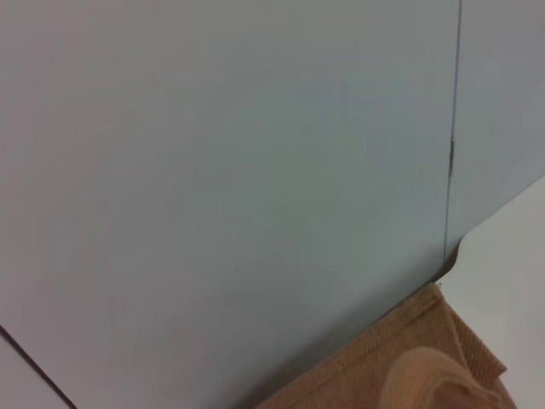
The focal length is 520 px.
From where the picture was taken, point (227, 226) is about 14.7 inches away.
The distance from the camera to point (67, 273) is 12.4 inches.
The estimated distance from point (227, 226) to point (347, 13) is 6.6 inches.
